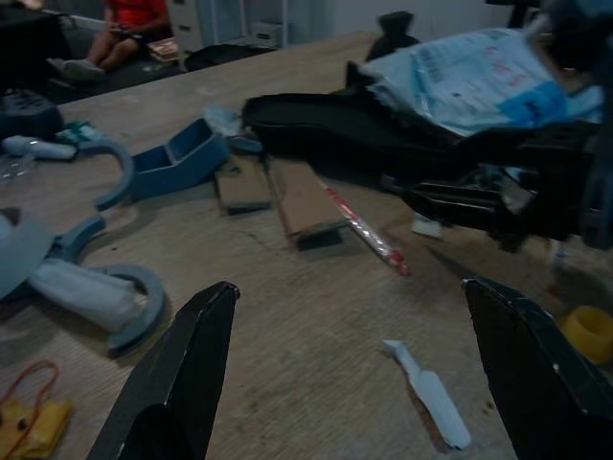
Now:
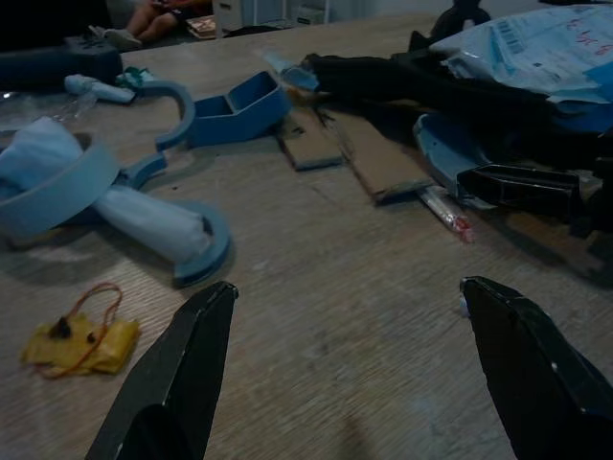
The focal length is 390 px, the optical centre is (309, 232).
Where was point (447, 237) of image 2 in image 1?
[377, 273]
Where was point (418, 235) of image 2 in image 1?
[349, 274]
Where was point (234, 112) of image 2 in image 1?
[173, 163]
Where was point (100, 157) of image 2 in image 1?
[29, 233]
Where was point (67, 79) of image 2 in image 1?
[6, 141]
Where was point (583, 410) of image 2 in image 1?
on the gripper
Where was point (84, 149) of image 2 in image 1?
[14, 225]
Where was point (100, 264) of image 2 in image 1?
[36, 340]
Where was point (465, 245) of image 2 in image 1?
[392, 281]
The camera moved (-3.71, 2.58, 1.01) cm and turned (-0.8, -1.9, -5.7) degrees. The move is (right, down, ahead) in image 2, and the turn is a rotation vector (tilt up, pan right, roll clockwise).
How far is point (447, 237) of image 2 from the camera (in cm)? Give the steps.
In image 1: (377, 273)
Lens distortion: small
Without the rotation = (377, 273) rotated by (0.8, 1.9, 5.7) degrees = (386, 275)
Disparity in x = 386 - 447 = -61 px
Pixels from centre = 386 - 309 = 77 px
Depth = (focal length · move right - pixels from centre · move ahead) / disparity = (390 · (-3.71) - 77 · 1.01) / (-61) = (-1446.9 - 77.77) / (-61) = -1524.67 / (-61) = 25.0 cm
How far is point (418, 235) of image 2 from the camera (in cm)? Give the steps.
In image 1: (349, 274)
Lens distortion: small
Without the rotation = (349, 274) rotated by (0.8, 1.9, 5.7) degrees = (358, 273)
Disparity in x = 358 - 418 = -60 px
Pixels from centre = 358 - 309 = 49 px
Depth = (focal length · move right - pixels from centre · move ahead) / disparity = (390 · (-3.71) - 49 · 1.01) / (-60) = (-1446.9 - 49.49) / (-60) = -1496.39 / (-60) = 24.9 cm
